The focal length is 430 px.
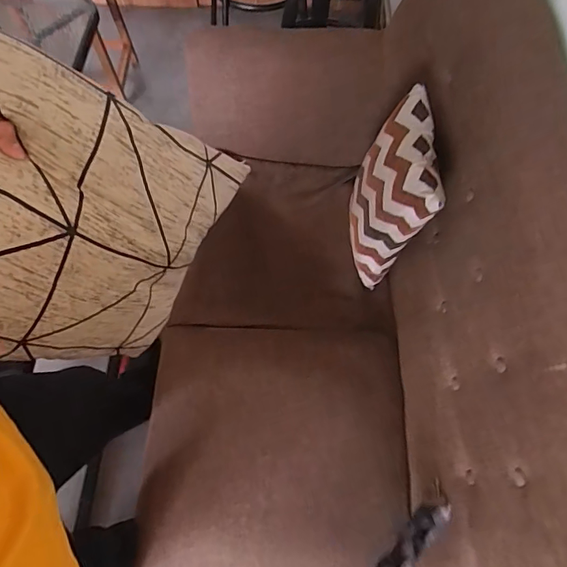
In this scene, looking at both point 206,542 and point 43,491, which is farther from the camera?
point 206,542

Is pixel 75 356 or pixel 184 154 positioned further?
pixel 75 356

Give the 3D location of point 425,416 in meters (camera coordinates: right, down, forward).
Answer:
(0.262, 0.246, 0.787)

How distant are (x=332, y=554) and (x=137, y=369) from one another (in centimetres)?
76.6

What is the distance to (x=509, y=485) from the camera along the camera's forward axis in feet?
1.931

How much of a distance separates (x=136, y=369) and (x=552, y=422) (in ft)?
3.514

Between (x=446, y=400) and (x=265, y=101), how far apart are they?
2.638 feet

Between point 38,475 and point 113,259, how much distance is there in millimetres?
236

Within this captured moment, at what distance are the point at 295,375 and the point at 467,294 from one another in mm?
361

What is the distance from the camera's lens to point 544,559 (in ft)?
1.659

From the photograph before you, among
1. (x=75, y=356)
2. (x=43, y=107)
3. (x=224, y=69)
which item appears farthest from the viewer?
(x=224, y=69)

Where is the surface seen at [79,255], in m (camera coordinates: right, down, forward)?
(-0.217, -0.030, 0.454)

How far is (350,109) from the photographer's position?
104.7cm

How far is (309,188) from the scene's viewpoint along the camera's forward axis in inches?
45.92

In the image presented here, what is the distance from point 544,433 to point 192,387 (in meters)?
0.615

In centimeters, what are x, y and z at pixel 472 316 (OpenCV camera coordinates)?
(31.1, 5.4, 70.4)

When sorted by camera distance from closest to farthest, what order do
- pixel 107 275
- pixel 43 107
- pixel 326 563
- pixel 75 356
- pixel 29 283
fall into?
pixel 43 107
pixel 29 283
pixel 107 275
pixel 75 356
pixel 326 563

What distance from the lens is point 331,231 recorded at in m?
1.124

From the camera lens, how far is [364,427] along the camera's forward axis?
2.636ft

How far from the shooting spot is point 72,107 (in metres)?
0.406

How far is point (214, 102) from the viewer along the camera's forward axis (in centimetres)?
107.7

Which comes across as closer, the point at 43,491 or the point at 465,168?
the point at 43,491

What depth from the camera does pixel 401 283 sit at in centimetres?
95.4
